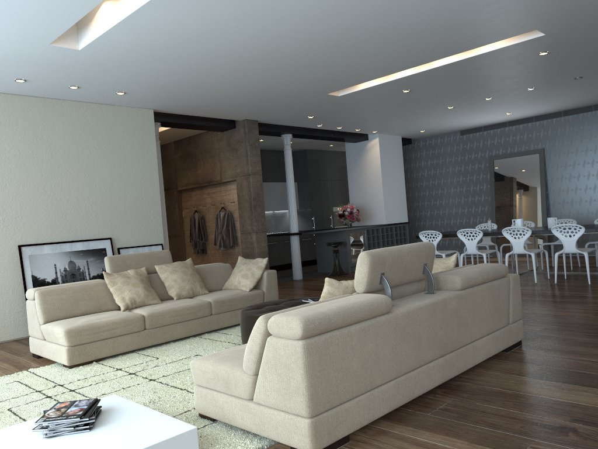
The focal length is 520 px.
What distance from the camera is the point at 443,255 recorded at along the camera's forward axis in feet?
28.0

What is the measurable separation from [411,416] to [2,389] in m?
3.18

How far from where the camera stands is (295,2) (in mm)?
4354

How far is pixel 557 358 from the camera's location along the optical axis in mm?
3829

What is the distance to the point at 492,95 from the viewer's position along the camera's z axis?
861 centimetres

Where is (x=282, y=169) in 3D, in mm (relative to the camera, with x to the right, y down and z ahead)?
(-412, -1415, 13277)

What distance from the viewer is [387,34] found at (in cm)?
531

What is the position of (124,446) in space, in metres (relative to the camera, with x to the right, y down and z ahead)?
(-0.81, 1.02, 2.39)

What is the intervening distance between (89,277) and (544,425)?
19.0ft

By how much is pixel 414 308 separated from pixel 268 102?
17.7ft

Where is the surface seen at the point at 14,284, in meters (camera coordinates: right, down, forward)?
(-3.45, 0.73, 6.28)

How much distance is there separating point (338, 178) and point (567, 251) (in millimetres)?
7635

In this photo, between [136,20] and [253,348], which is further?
[136,20]

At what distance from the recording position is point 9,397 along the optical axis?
3845mm

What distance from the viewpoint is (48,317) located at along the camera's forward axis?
494cm

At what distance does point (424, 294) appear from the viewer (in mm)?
3528

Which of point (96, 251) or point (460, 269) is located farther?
point (96, 251)

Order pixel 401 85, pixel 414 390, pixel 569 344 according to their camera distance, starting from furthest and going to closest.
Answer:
1. pixel 401 85
2. pixel 569 344
3. pixel 414 390

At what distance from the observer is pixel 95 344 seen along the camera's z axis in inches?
186

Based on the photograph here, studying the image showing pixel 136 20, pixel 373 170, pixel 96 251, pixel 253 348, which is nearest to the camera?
pixel 253 348

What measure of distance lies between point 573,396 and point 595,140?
28.9 ft

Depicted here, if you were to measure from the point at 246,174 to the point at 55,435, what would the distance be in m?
6.79
